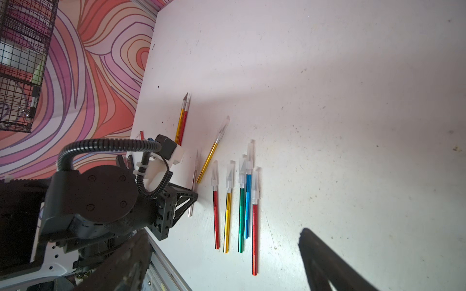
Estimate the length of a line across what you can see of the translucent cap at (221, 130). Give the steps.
Actual size ≈ 5.7 cm
Edges: (216, 143), (228, 116)
Apparent size = √((228 − 216)² + (143 − 116)²) = 30 px
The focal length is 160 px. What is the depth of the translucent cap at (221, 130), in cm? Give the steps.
Depth = focal length × actual size / apparent size = 160 × 5.7 / 30 = 30.4 cm
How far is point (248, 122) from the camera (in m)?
0.297
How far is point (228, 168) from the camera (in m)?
0.309
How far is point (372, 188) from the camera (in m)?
0.177
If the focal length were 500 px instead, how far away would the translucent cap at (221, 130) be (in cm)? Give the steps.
Depth = focal length × actual size / apparent size = 500 × 5.7 / 30 = 95.0 cm
